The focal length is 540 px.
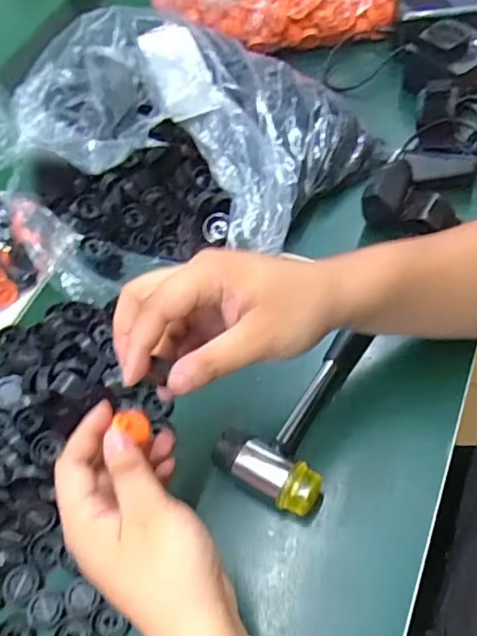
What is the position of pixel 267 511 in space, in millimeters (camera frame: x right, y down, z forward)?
(21, 142, 375)

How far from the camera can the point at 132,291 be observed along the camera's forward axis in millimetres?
322

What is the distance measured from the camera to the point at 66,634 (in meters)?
0.338

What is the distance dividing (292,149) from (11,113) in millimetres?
244

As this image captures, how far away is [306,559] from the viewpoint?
0.354 meters

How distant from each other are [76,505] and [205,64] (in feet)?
1.345

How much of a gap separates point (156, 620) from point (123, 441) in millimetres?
100

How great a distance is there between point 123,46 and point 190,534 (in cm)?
41.7

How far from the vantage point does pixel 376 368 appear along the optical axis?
443 millimetres

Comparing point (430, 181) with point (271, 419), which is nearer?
point (271, 419)

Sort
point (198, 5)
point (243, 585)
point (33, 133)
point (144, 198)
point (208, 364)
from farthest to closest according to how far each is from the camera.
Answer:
point (198, 5) → point (144, 198) → point (33, 133) → point (243, 585) → point (208, 364)

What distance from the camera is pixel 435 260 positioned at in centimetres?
35.7

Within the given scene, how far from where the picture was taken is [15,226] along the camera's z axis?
0.534 metres

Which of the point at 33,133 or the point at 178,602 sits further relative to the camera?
the point at 33,133

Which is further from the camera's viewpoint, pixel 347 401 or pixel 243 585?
pixel 347 401

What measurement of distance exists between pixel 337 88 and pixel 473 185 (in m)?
0.205

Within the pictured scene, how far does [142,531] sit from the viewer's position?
0.870 feet

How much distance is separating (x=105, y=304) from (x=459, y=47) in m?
0.443

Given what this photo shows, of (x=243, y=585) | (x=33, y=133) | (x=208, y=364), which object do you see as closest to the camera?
(x=208, y=364)

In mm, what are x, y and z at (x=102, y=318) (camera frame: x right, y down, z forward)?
(-119, 4, 489)

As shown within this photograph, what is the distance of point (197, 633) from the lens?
9.63 inches

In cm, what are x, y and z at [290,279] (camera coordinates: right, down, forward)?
(3.0, -2.0, 30.8)

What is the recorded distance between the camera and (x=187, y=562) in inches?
10.31
